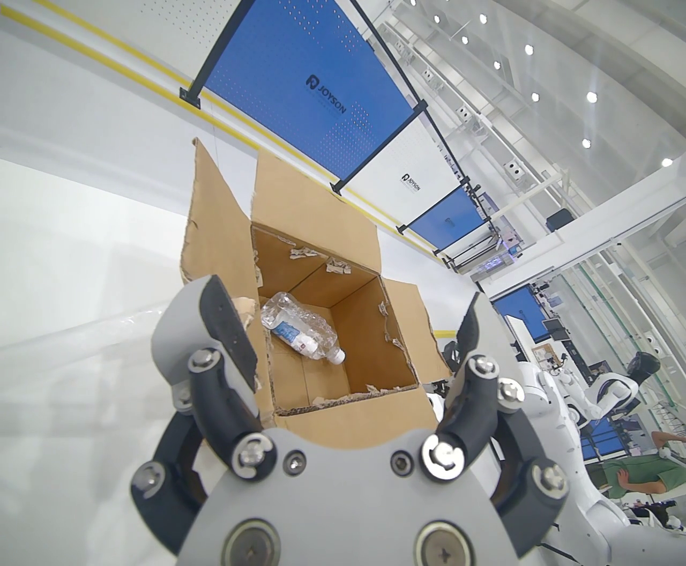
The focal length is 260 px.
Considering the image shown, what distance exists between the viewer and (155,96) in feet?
4.741

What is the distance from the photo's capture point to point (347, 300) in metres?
0.580

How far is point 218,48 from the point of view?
148.5 centimetres

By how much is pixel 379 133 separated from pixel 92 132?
2.065 meters

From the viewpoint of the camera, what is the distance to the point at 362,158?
2562 mm

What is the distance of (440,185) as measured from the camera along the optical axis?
127.63 inches

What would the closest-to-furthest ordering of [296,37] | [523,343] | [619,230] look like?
[296,37] < [523,343] < [619,230]

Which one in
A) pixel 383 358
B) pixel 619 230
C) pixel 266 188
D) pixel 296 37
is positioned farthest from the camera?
pixel 619 230

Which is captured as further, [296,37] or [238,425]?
[296,37]

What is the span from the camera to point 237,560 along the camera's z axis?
0.044 metres

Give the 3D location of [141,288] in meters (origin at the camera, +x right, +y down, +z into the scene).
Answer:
(-0.285, 0.006, 0.341)

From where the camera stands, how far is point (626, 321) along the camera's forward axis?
5.147 metres

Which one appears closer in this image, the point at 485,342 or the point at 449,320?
the point at 485,342

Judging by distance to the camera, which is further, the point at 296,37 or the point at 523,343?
the point at 523,343

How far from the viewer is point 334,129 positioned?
86.73 inches

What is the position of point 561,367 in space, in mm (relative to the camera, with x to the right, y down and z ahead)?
(1787, 709, 2063)

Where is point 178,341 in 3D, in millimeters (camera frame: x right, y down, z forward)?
(-55, 19, 81)

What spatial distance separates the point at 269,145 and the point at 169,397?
7.577ft

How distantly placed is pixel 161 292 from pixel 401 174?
297.5 centimetres

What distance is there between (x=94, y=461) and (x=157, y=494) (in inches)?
11.22

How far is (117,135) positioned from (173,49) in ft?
2.524

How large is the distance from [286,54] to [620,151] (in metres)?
6.045

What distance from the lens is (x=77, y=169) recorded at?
93.3cm
